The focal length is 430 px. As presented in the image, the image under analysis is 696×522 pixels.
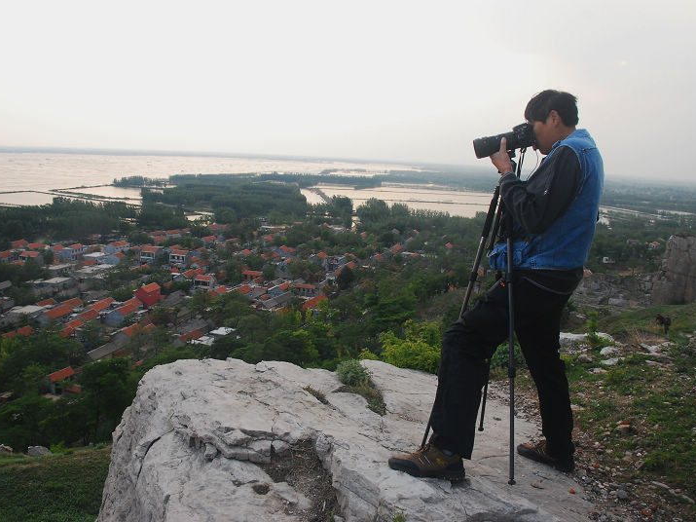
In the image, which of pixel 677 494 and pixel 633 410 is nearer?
pixel 677 494

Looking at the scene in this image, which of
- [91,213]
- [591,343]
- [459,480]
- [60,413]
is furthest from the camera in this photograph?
[91,213]

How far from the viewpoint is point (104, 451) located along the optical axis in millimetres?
7074

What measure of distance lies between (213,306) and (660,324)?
14.9m

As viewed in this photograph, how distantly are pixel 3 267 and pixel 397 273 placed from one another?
20.3 metres

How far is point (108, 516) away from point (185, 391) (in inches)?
35.2

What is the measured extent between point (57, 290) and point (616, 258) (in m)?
30.8

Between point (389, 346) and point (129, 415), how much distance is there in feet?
9.54

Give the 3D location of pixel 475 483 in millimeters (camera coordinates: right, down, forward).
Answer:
(570, 997, 1950)

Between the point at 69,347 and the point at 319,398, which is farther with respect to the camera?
the point at 69,347

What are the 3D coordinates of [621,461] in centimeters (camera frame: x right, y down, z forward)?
(153, 112, 247)

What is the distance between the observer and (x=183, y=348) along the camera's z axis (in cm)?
1265

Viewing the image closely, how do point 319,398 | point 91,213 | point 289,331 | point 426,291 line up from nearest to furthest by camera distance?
point 319,398, point 289,331, point 426,291, point 91,213

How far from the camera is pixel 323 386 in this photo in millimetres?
3456

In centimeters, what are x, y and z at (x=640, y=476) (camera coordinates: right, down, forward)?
(153, 113, 231)

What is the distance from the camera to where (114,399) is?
9.40 meters

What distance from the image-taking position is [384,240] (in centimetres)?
3571

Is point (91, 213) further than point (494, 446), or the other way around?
point (91, 213)

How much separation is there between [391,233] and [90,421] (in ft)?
96.0

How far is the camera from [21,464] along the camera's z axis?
21.2ft

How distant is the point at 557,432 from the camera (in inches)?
91.7

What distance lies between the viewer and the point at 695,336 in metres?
3.98

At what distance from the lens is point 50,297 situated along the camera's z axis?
19.2 m
